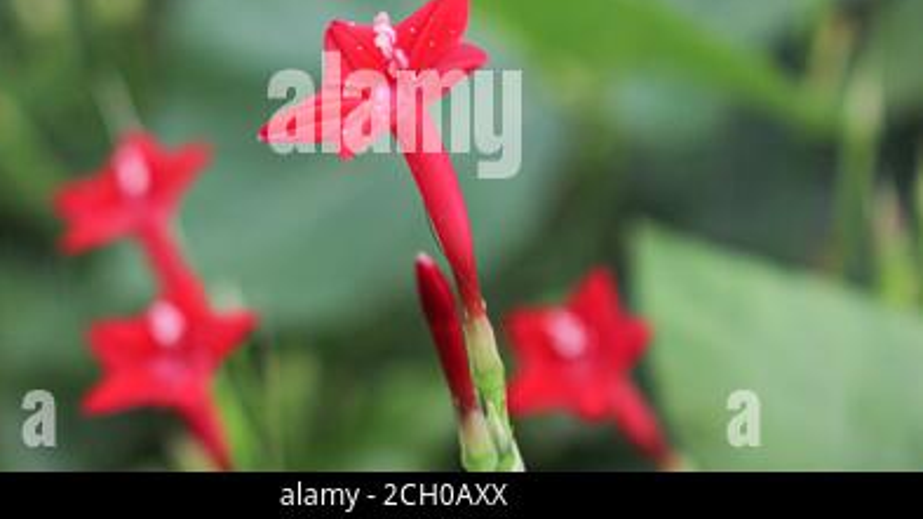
Work out how far the green stem near column 492, row 391 is from the camera's viewpoint.
The z-distance from the camera to the green stem near column 492, row 391 is 304 millimetres.
closer to camera: the red star-shaped flower near column 398, row 106 or the spot at pixel column 729, row 271?
Measured from the camera, the closer of the red star-shaped flower near column 398, row 106 and the spot at pixel column 729, row 271 is the red star-shaped flower near column 398, row 106.
How far is the red star-shaped flower near column 398, row 106 located from the green stem near column 492, row 391?
In the real scene, the red star-shaped flower near column 398, row 106 and the green stem near column 492, row 391 are separated by 35 millimetres, point to point.
the depth at the spot at pixel column 367, row 120?
The spot at pixel column 367, row 120 is at a depth of 294 millimetres.
How much distance separates the camera from the spot at pixel column 430, row 292?
The distance from the camera to the spot at pixel column 430, row 292 comes out to 306 millimetres.
What's the range from the camera to the spot at pixel column 856, row 205?
As far as I can tell, the spot at pixel column 856, row 205 is 435 millimetres from the camera.
Determine the distance from the spot at pixel column 856, row 205 to the spot at pixel column 729, row 271.
Between the spot at pixel column 856, row 205 and the spot at pixel column 729, row 271, the distance is 55 millimetres.
